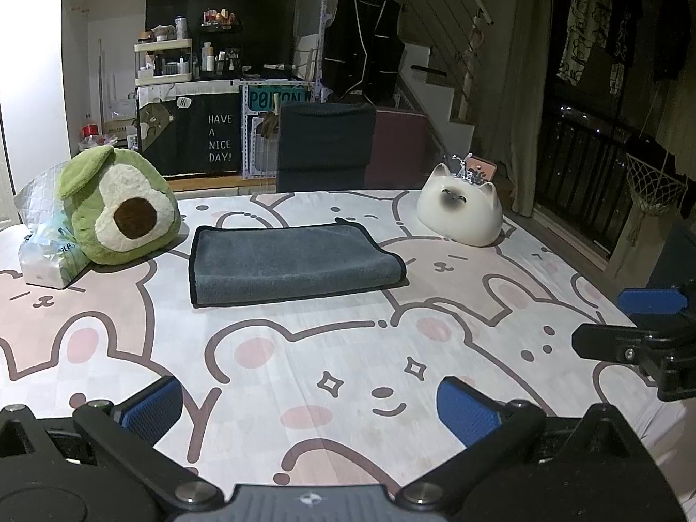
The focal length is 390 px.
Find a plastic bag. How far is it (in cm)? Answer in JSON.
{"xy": [50, 256], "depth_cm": 45.9}
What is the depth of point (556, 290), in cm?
58.1
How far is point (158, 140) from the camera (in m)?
2.03
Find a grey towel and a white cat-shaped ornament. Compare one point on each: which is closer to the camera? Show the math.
Grey towel: pixel (280, 263), depth ~ 56.1 cm
White cat-shaped ornament: pixel (464, 212), depth ~ 65.3 cm
Depths: 56.1 < 65.3
Closer to the camera: grey towel
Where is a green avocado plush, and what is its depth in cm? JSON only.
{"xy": [119, 205], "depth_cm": 51.2}
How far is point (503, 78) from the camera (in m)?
2.54
